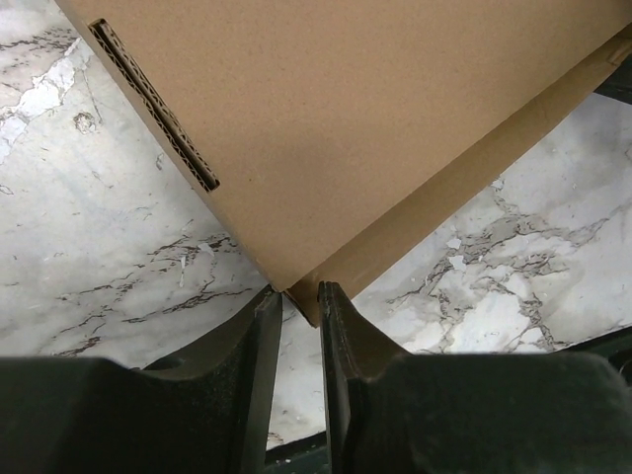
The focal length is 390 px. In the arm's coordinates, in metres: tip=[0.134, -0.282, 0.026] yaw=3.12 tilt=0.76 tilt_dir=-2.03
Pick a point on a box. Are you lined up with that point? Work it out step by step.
Box: pixel (332, 127)
Going straight down, the gripper lands at: (300, 290)
Error right in the picture ≈ 0.004 m
Error up in the picture ≈ 0.058 m
Picture right, in the arm's axes = (cos(yaw), sin(yaw)) = (cos(3.12), sin(3.12)) = (-1.000, 0.022)
Picture up, in the arm's axes = (-sin(yaw), cos(yaw)) = (-0.022, -1.000)
Move = error right × picture right + error up × picture up = 0.004 × (-1.000, 0.022) + 0.058 × (-0.022, -1.000) = (-0.005, -0.058) m
Target = tip + move = (0.134, -0.282) + (-0.005, -0.058) = (0.129, -0.340) m
Distance to move = √((-0.005)² + (-0.058)²) = 0.058 m
Lined up (within 0.02 m)? 0.058 ≥ 0.02, so no
